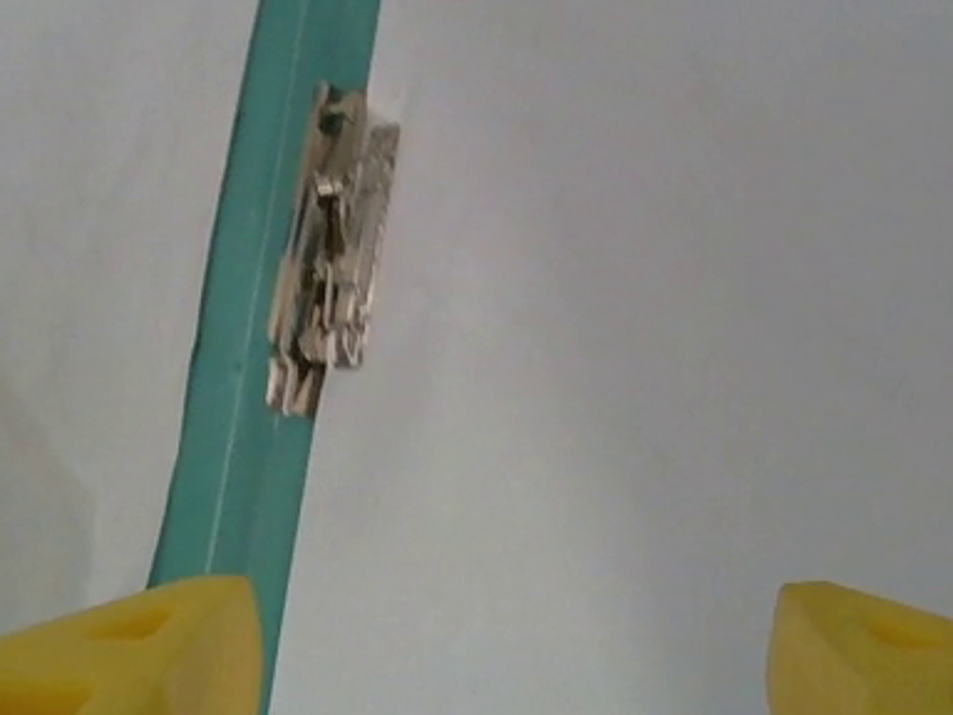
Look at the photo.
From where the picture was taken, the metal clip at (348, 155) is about 28.4 centimeters away.
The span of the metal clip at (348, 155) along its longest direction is 9.5 centimeters.
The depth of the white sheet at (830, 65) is 21.5 centimeters.
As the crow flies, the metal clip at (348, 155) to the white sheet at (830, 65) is 13.6 centimeters.
